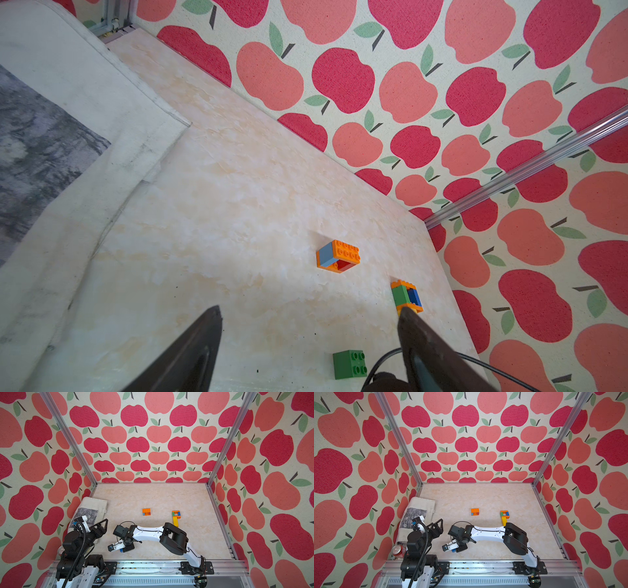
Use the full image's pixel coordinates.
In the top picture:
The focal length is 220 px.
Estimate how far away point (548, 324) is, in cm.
61.2
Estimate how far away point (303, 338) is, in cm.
34.3
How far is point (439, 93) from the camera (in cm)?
62.8
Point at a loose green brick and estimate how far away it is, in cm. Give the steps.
Pixel: (350, 365)
Edge pixels: (334, 366), (365, 362)
Apparent span = sqrt((365 - 334)**2 + (366 - 362)**2) = 31 px
Actual span ~ 4.9 cm
Depth = focal length * actual span / apparent span = 220 * 4.9 / 31 = 34.8 cm
